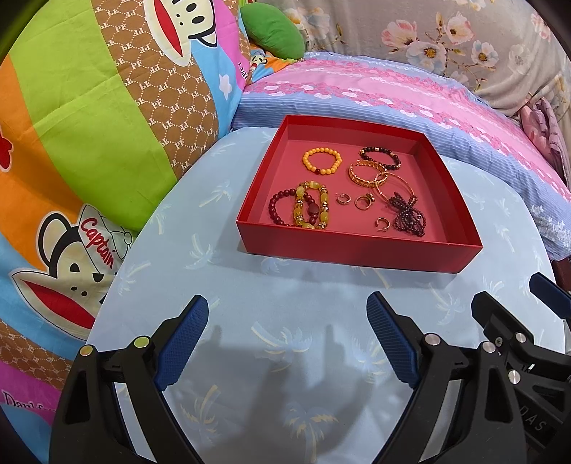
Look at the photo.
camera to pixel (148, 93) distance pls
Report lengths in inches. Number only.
8.9

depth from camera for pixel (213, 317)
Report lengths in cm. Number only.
18.2

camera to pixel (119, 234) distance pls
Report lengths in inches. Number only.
10.1

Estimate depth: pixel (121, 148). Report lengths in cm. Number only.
20.9

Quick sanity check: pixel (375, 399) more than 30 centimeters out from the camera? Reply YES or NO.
NO

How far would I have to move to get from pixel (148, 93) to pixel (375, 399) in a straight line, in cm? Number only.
43.6

